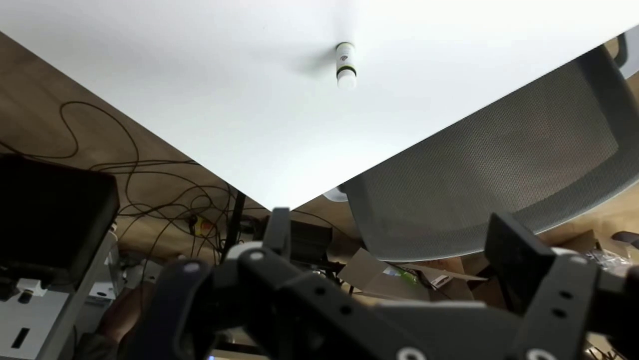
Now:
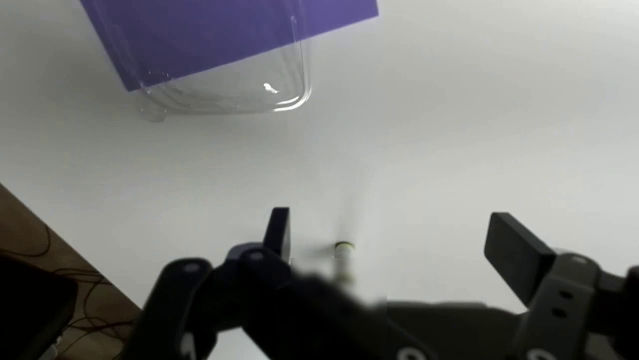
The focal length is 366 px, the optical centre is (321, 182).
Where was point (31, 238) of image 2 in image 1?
[58, 140]
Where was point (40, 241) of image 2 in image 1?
[69, 142]
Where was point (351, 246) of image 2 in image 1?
[351, 45]
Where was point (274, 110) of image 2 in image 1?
out of view
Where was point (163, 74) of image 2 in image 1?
out of view
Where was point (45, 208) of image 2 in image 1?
[62, 58]
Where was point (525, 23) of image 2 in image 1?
out of view
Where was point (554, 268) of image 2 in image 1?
on the gripper
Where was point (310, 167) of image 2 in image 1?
out of view
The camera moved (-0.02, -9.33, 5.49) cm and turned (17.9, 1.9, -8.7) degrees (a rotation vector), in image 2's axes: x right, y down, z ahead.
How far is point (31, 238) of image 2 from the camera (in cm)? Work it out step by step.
In image 1: (58, 140)
Lens distortion: small
With the camera's turn undone = (58, 140) rotated by (-17.9, -1.9, 8.7) degrees = (41, 214)
Parallax in y = 214 − 238 = -24 px
Pixels from centre = 214 − 182 = 32 px
Depth = (focal length × move down − pixels from centre × move ahead) ÷ parallax = (366 × (-9.33) − 32 × 5.49) ÷ (-24) = (-3414.78 − 175.68) ÷ (-24) = -3590.46 ÷ (-24) = 149.6 cm
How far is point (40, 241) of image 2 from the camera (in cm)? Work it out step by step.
In image 1: (69, 142)
Lens distortion: small
With the camera's turn undone = (69, 142) rotated by (-17.9, -1.9, 8.7) degrees = (52, 217)
Parallax in y = 217 − 241 = -24 px
Pixels from centre = 217 − 182 = 35 px
Depth = (focal length × move down − pixels from centre × move ahead) ÷ parallax = (366 × (-9.33) − 35 × 5.49) ÷ (-24) = (-3414.78 − 192.15) ÷ (-24) = -3606.93 ÷ (-24) = 150.3 cm
